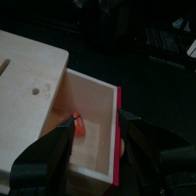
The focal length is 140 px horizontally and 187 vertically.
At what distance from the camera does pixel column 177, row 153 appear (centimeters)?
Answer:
Roughly 7.4 centimeters from the viewpoint.
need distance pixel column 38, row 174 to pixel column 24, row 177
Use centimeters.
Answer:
Roughly 0.7 centimeters.
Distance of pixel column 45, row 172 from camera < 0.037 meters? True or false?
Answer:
False.
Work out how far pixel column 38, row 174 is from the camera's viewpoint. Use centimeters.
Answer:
Looks like 6.8 centimeters.
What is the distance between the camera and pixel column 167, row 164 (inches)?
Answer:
Depth: 2.9 inches.
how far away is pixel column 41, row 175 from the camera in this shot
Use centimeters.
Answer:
6.8 centimeters.
